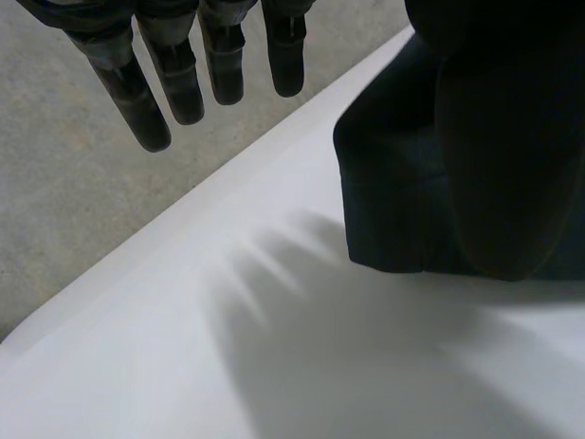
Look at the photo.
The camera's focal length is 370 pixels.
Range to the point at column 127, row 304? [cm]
31.7 cm.

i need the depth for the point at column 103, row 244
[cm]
54.0 cm.

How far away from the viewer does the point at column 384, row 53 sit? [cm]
61.1 cm.

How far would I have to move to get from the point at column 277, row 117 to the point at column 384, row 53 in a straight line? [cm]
20.6 cm.

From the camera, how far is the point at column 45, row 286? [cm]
52.1 cm.

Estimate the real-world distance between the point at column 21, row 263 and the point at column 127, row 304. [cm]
29.4 cm.

